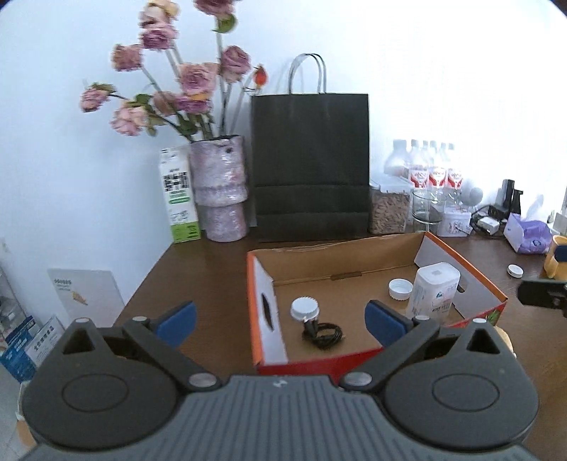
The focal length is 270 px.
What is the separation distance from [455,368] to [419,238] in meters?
0.45

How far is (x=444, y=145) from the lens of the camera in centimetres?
57.9

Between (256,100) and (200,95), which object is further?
(256,100)

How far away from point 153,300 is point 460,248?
2.160ft

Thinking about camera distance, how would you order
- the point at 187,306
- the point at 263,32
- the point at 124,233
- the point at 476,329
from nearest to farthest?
the point at 476,329, the point at 187,306, the point at 263,32, the point at 124,233

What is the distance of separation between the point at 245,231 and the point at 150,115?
350mm

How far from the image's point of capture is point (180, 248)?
0.61m

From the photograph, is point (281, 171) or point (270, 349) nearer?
point (270, 349)

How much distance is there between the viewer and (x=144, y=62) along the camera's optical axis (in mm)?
530

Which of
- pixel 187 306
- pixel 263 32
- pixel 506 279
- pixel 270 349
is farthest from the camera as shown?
pixel 263 32

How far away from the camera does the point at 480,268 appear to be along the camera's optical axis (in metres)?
0.43

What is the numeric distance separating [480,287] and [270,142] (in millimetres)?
476

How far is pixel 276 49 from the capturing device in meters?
0.53

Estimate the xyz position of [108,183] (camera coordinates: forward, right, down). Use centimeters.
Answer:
(68.1, -53.2, -16.6)

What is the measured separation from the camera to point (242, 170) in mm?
572

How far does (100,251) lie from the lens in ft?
2.57

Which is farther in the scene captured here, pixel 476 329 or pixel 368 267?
pixel 368 267

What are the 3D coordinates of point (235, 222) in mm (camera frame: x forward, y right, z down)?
(614, -105, -35)

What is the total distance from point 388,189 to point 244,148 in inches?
13.19

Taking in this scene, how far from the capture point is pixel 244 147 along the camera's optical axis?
567mm

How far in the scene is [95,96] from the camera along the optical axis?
392 mm

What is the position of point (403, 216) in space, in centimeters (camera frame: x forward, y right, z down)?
(58.6, 29.5, -5.1)

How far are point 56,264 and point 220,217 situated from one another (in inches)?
33.99
